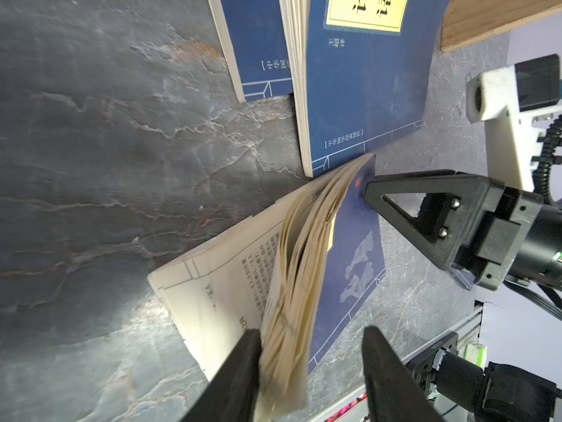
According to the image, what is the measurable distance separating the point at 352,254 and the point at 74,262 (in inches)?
6.89

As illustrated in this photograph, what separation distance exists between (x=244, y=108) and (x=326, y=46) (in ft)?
0.202

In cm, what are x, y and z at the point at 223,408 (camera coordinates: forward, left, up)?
(6.1, 1.4, -4.6)

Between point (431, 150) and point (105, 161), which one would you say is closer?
point (105, 161)

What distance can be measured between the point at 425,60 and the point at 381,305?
0.830 feet

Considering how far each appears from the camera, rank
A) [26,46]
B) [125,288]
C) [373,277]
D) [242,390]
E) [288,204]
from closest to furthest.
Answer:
[242,390]
[26,46]
[125,288]
[288,204]
[373,277]

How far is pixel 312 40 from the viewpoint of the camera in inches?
5.34

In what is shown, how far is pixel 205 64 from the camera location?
13.5cm

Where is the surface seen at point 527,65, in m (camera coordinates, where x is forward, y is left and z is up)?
(0.139, -0.165, 0.091)

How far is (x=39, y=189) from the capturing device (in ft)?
0.347

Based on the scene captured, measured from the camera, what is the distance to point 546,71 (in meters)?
0.136

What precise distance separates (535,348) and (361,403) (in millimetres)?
571

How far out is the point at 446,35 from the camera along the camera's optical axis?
28.8 cm

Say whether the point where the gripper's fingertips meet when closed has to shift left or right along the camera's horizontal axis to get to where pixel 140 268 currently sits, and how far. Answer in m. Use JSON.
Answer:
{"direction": "left", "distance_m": 0.079}

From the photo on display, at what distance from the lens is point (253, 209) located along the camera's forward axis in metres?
0.161

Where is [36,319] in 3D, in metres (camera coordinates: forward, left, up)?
(0.109, 0.098, -0.041)

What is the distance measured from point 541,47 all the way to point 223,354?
829 millimetres

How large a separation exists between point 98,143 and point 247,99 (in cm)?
7.5

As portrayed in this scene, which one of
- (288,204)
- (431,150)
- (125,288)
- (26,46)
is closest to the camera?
(26,46)

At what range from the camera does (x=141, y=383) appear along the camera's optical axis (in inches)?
5.30

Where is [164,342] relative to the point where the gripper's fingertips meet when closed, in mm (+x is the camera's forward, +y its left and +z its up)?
(45, 73, -18)

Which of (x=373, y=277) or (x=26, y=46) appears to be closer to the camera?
(x=26, y=46)

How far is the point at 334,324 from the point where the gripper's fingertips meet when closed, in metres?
0.119

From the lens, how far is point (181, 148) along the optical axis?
0.436ft

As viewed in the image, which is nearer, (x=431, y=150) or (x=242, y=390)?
(x=242, y=390)

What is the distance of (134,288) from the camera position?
128 millimetres

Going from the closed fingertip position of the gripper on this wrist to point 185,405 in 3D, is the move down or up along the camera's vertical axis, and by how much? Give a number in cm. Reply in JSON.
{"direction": "down", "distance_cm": 5.8}
